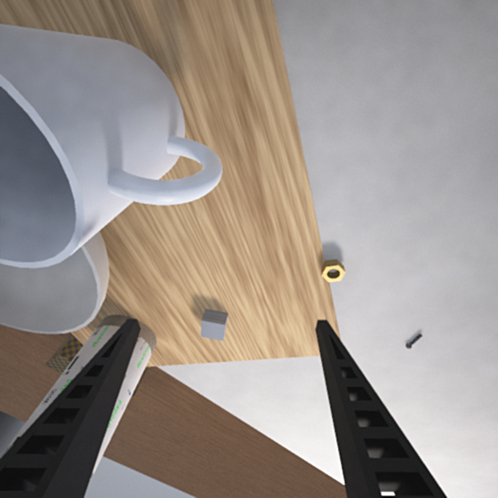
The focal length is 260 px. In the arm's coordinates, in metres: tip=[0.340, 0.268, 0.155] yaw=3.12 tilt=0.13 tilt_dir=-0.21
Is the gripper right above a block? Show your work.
Block: pixel (213, 325)
Where the gripper would land: (256, 207)
Offset right in the image ≈ -0.038 m
Offset up in the image ≈ -0.121 m
Image right, in the arm's axes = (cos(yaw), sin(yaw)) = (cos(3.12), sin(3.12)) = (-1.000, 0.022)
Image up, in the arm's axes = (-sin(yaw), cos(yaw)) = (-0.022, -1.000)
Move = offset right × image right + offset up × image up = -0.038 × (-1.000, 0.022) + (-0.121) × (-0.022, -1.000) = (0.041, 0.120) m
New position = tip + move = (0.340, 0.268) + (0.041, 0.120) = (0.381, 0.388) m
Length of the move = √(0.041² + 0.120²) = 0.127 m
Lined up (within 0.02 m)? 0.127 ≥ 0.02, so no
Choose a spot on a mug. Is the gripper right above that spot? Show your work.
Mug: pixel (92, 138)
Where the gripper would land: (256, 207)
Offset right in the image ≈ -0.048 m
Offset up in the image ≈ 0.067 m
Image right, in the arm's axes = (cos(yaw), sin(yaw)) = (cos(3.12), sin(3.12)) = (-1.000, 0.022)
Image up, in the arm's axes = (-sin(yaw), cos(yaw)) = (-0.022, -1.000)
Move = offset right × image right + offset up × image up = -0.048 × (-1.000, 0.022) + 0.067 × (-0.022, -1.000) = (0.047, -0.068) m
New position = tip + move = (0.340, 0.268) + (0.047, -0.068) = (0.387, 0.200) m
Length of the move = √(0.047² + (-0.068)²) = 0.083 m
Lined up (within 0.02 m)? 0.083 ≥ 0.02, so no
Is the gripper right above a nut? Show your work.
Nut: pixel (333, 275)
Where the gripper would land: (256, 207)
Offset right in the image ≈ 0.065 m
Offset up in the image ≈ -0.056 m
Image right, in the arm's axes = (cos(yaw), sin(yaw)) = (cos(3.12), sin(3.12)) = (-1.000, 0.022)
Image up, in the arm's axes = (-sin(yaw), cos(yaw)) = (-0.022, -1.000)
Move = offset right × image right + offset up × image up = 0.065 × (-1.000, 0.022) + (-0.056) × (-0.022, -1.000) = (-0.064, 0.057) m
New position = tip + move = (0.340, 0.268) + (-0.064, 0.057) = (0.276, 0.325) m
Length of the move = √((-0.064)² + 0.057²) = 0.086 m
Lined up (within 0.02 m)? 0.086 ≥ 0.02, so no
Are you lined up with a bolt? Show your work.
Bolt: pixel (413, 341)
Where the gripper would land: (256, 207)
Offset right in the image ≈ 0.154 m
Offset up in the image ≈ -0.132 m
Image right, in the arm's axes = (cos(yaw), sin(yaw)) = (cos(3.12), sin(3.12)) = (-1.000, 0.022)
Image up, in the arm's axes = (-sin(yaw), cos(yaw)) = (-0.022, -1.000)
Move = offset right × image right + offset up × image up = 0.154 × (-1.000, 0.022) + (-0.132) × (-0.022, -1.000) = (-0.151, 0.135) m
New position = tip + move = (0.340, 0.268) + (-0.151, 0.135) = (0.189, 0.403) m
Length of the move = √((-0.151)² + 0.135²) = 0.203 m
Lined up (within 0.02 m)? 0.203 ≥ 0.02, so no
